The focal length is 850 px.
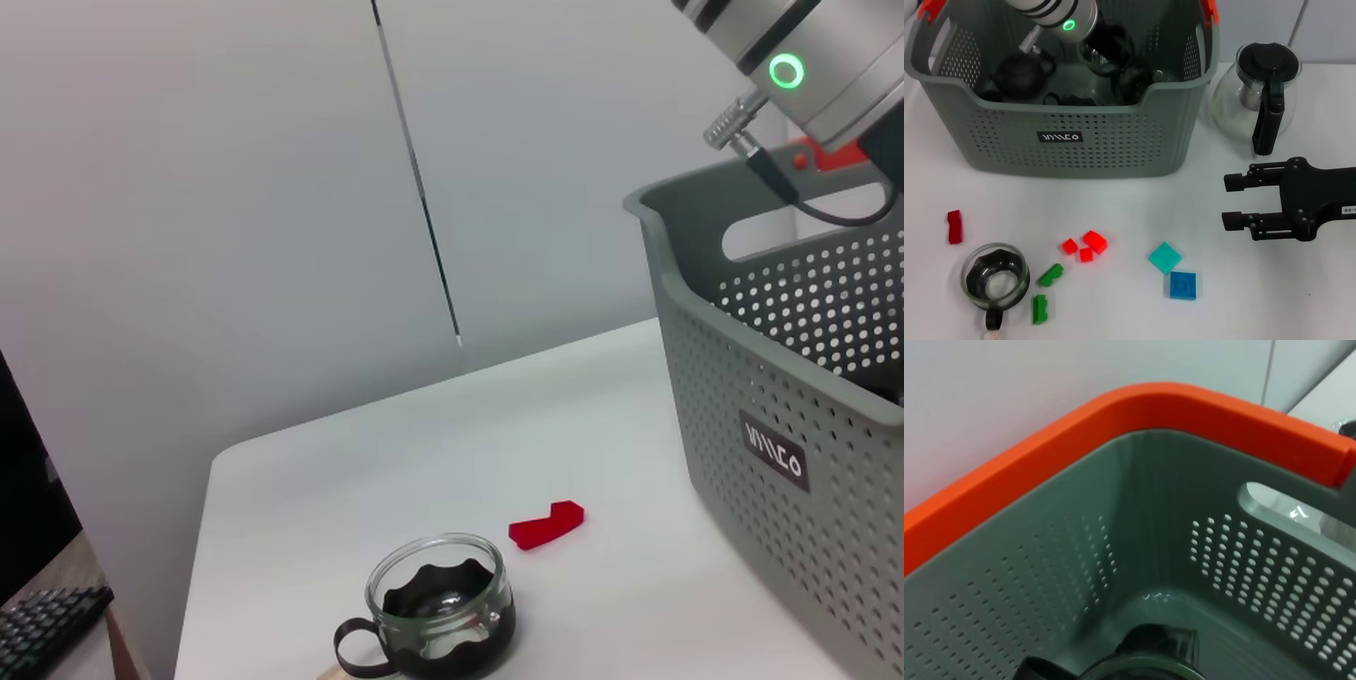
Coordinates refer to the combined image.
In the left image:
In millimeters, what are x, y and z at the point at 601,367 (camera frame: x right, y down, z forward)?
(122, 21, 744)

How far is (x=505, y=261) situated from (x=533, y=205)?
0.194 feet

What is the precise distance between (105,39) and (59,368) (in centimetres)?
28.6

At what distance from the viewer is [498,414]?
71.1 centimetres

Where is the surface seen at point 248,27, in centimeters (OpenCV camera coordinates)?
(-17.7, -26.2, 71.9)

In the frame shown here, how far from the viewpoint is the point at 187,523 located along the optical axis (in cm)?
84.1

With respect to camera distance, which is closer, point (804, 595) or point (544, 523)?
point (804, 595)

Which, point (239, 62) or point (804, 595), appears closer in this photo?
point (804, 595)

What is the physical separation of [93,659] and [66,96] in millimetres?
553

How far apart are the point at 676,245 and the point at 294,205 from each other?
381 millimetres

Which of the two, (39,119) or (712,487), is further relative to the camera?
(39,119)

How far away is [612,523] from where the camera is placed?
0.533 m

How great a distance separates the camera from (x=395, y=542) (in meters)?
0.572

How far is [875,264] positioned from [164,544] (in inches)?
26.55

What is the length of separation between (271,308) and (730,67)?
1.572 ft

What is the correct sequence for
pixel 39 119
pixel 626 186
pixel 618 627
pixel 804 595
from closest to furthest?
pixel 804 595 < pixel 618 627 < pixel 39 119 < pixel 626 186

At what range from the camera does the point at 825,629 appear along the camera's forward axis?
38.7 centimetres

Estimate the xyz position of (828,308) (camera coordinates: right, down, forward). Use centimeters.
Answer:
(23.6, -2.2, 55.4)

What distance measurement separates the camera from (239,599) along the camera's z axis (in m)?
0.557

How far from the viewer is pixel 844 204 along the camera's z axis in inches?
32.54

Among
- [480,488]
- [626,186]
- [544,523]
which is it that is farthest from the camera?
[626,186]

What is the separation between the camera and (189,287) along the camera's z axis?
2.533 feet

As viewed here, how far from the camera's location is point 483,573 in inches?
18.77
